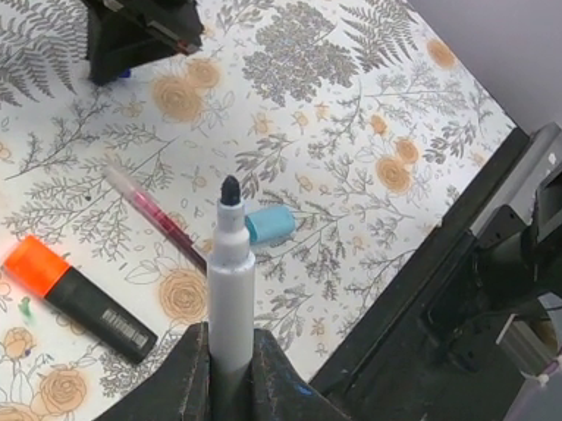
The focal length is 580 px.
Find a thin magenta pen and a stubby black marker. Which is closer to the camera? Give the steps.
Thin magenta pen: pixel (116, 176), depth: about 41.8 cm
Stubby black marker: pixel (40, 269), depth: about 35.3 cm
Depths: 35.3 < 41.8
Closer to the camera: stubby black marker
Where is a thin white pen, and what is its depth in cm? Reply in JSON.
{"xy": [229, 269], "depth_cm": 11.0}
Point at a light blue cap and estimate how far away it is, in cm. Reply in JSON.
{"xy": [269, 225], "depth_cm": 43.9}
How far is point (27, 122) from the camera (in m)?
0.403
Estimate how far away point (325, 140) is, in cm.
52.7
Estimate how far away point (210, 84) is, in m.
0.492
